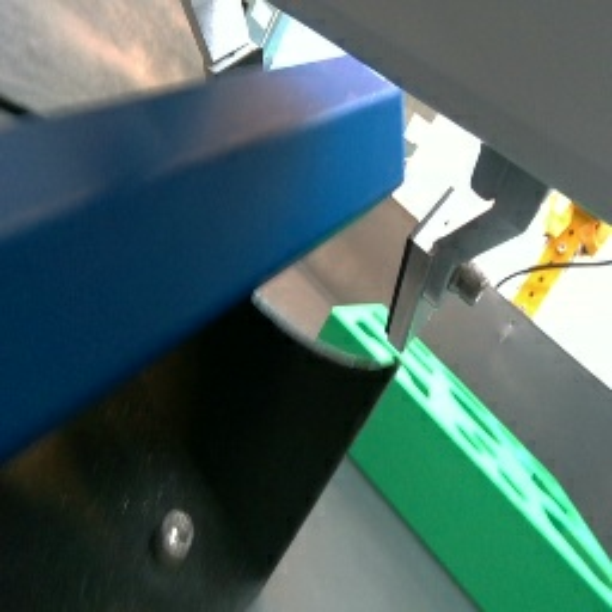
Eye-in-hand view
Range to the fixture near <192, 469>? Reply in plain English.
The depth is 131mm.

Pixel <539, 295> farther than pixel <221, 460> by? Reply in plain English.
Around 395mm, I think.

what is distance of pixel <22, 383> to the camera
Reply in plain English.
Approximately 65mm.

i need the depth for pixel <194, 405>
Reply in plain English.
Roughly 133mm.

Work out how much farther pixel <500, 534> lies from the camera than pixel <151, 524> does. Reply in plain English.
It's 99mm farther away.

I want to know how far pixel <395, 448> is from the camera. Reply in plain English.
Around 226mm.

